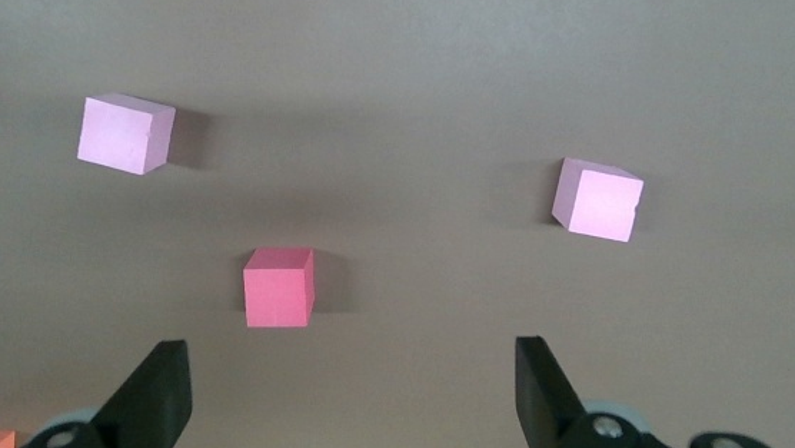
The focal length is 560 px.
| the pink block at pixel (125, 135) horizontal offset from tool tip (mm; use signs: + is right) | -231 |
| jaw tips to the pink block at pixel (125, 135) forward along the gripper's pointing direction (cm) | 35.3 |
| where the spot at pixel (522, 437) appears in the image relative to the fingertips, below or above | below |
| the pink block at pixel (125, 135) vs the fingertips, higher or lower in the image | higher |
